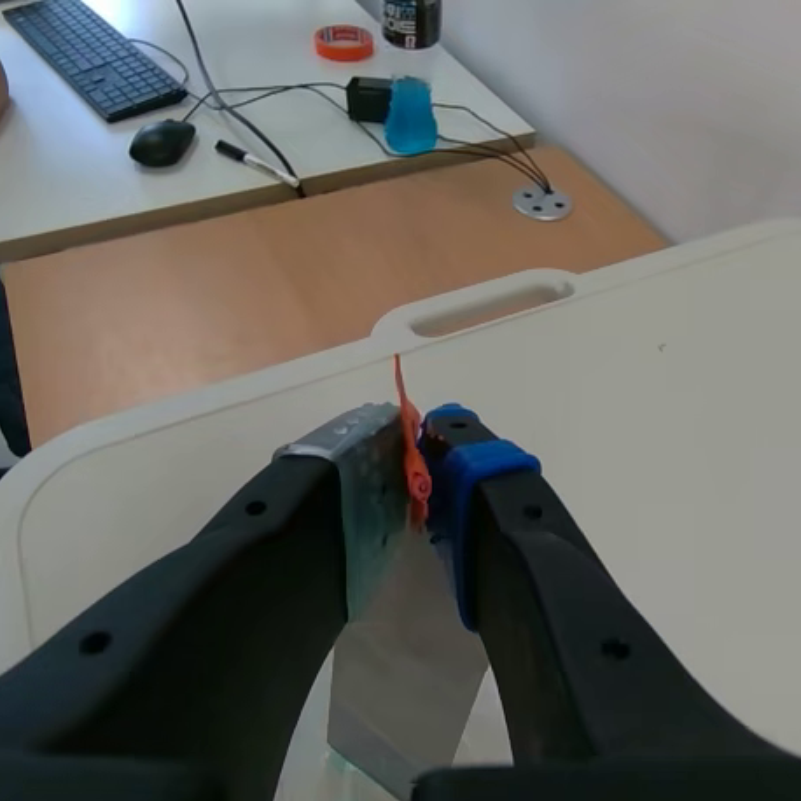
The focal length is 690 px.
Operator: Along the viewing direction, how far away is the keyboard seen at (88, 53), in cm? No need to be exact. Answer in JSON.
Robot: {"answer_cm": 96}
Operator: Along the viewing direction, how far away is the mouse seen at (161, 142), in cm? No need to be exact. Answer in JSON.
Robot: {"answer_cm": 82}
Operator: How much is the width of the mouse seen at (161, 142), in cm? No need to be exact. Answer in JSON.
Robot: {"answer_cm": 7}
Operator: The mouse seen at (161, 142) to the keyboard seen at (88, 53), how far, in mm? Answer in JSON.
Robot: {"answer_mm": 296}
